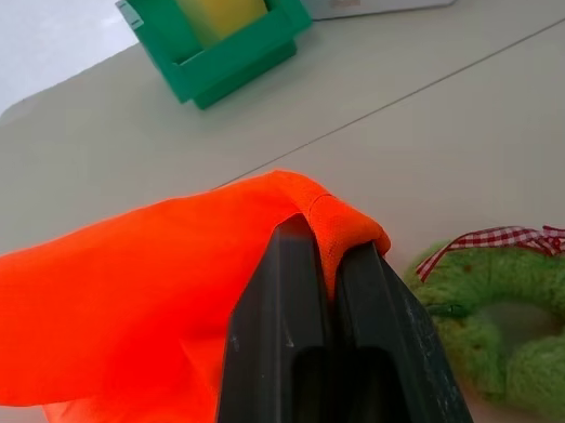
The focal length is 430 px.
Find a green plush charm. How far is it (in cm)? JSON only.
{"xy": [563, 377], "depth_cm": 11.5}
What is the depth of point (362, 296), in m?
0.07
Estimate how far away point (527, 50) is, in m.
0.24
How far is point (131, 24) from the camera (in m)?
0.36
